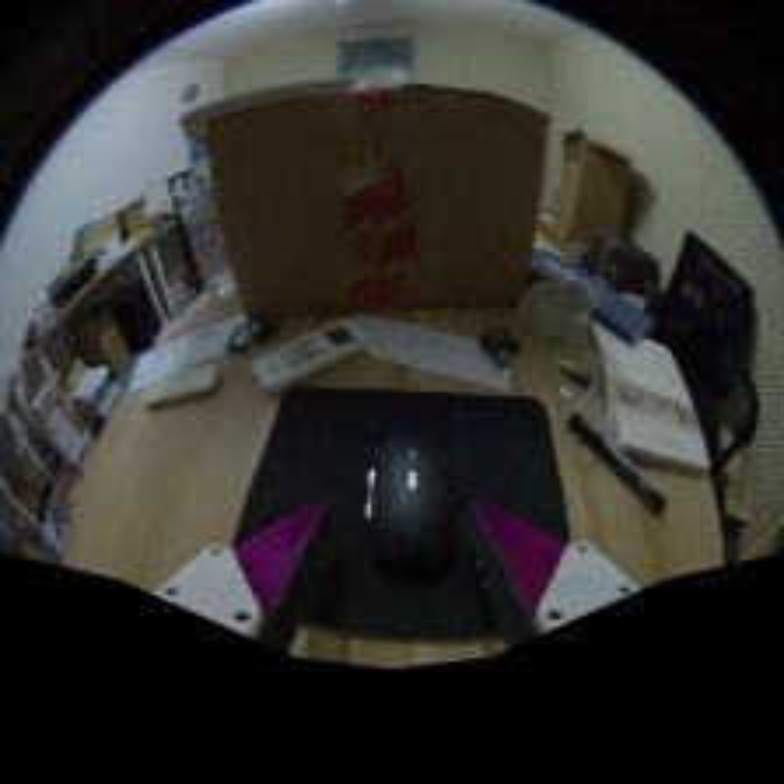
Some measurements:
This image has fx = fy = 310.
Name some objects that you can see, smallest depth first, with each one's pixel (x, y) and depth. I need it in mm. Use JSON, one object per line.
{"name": "black computer mouse", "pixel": [411, 509], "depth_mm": 175}
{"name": "black marker pen", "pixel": [600, 446], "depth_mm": 239}
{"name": "black mouse pad", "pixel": [320, 449], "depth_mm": 252}
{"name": "cardboard box", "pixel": [400, 197], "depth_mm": 293}
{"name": "white remote control", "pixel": [187, 383], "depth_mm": 303}
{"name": "white remote control", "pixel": [302, 358], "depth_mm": 318}
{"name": "white paper sheet", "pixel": [467, 358], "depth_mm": 342}
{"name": "black cable", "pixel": [257, 330], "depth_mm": 367}
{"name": "white paper sheet", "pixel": [208, 344], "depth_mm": 378}
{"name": "cardboard box", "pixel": [547, 229], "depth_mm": 1792}

